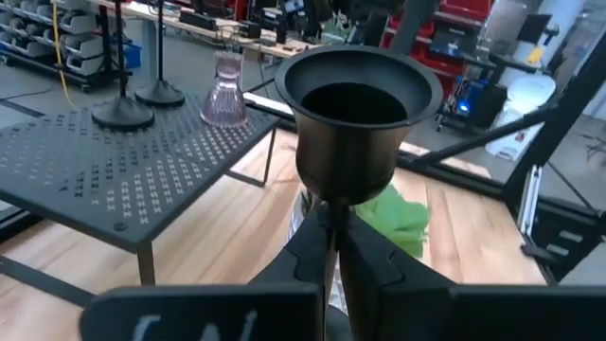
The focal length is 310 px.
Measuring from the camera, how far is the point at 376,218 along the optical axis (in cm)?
28.6

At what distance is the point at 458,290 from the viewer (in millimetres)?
36

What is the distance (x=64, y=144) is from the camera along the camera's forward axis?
1.026 ft

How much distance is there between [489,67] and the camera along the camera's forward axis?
11.017 feet

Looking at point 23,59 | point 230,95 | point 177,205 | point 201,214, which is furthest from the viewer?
point 23,59

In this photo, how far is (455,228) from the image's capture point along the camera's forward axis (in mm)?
586

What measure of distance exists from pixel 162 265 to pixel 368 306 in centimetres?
36.9

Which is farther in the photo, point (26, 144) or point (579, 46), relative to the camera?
point (579, 46)

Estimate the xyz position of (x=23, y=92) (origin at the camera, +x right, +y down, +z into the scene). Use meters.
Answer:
(-2.218, -0.635, 2.383)

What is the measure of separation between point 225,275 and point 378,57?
358 millimetres

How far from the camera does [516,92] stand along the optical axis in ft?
11.144

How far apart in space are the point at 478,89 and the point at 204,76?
321.1 cm

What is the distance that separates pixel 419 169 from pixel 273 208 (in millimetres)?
408

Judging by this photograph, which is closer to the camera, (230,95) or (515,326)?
(515,326)

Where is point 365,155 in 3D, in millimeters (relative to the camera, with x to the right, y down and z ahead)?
(14, -4, 75)

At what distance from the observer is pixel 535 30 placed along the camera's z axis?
10.371 ft

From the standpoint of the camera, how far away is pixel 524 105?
328.6 cm
